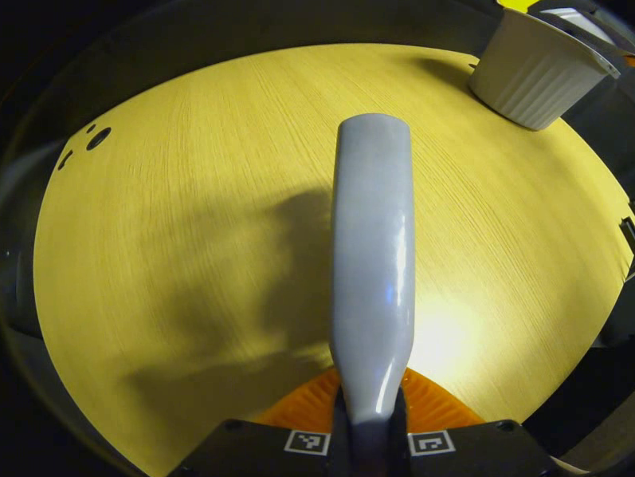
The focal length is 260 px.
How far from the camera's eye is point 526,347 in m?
0.14

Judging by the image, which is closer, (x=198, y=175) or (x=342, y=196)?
(x=342, y=196)

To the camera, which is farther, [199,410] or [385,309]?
[199,410]

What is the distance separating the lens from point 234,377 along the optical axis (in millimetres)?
140

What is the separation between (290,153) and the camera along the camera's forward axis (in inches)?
7.80

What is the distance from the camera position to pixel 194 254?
0.17 meters

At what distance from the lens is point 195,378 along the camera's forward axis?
0.14m

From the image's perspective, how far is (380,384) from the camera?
8.4cm

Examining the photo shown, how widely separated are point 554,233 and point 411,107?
21.8cm

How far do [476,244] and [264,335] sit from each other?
17.5 cm

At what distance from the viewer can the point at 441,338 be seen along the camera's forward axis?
0.14m

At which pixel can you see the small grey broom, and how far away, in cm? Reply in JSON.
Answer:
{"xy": [373, 248], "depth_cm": 9.7}

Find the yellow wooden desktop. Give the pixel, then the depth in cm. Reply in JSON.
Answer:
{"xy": [181, 224], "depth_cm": 18.0}

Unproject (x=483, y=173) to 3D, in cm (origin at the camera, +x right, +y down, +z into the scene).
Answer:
(15.4, -7.5, 19.9)

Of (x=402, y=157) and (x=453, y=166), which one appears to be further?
(x=453, y=166)

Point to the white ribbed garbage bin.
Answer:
[535,68]

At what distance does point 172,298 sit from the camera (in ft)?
0.53

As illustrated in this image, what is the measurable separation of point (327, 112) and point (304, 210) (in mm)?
121

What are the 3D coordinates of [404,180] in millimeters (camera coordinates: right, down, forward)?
(38, -30, 106)

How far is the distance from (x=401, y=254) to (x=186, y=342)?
157mm
